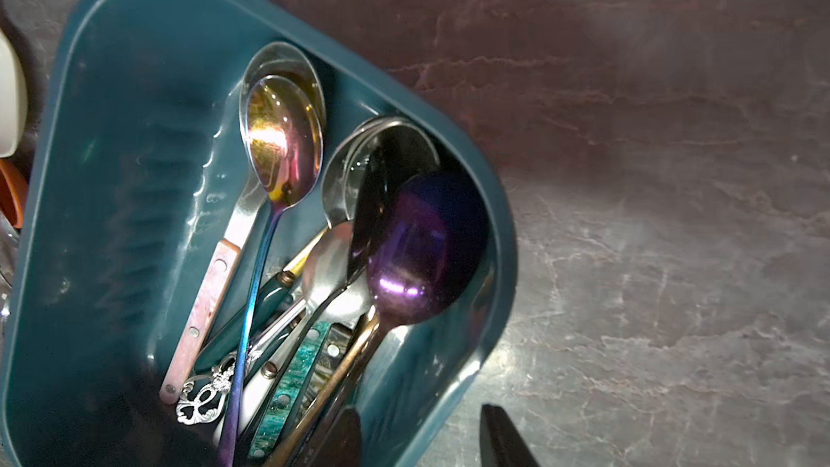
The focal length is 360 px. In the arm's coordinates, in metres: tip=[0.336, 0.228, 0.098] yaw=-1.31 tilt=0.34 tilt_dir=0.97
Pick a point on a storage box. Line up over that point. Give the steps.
Storage box: pixel (123, 201)
Spot straight below the gripper: (435, 382)
Gap right in the image ≈ -0.146 m
Gap up in the image ≈ 0.045 m
Image right, in the arm's axes = (cos(yaw), sin(yaw)) = (cos(-1.31), sin(-1.31)) = (0.258, -0.966)
Image up, in the arm's axes = (-sin(yaw), cos(yaw)) = (0.966, 0.258)
Move = gap right · image right + gap up · image up = -0.146 · (0.258, -0.966) + 0.045 · (0.966, 0.258) = (0.006, 0.153) m
Goal = tip + move = (0.336, 0.228) + (0.006, 0.153) = (0.342, 0.381) m
Distance to move = √(0.006² + 0.153²) = 0.153 m
Lined up already (within 0.02 m)? 0.153 ≥ 0.02, so no
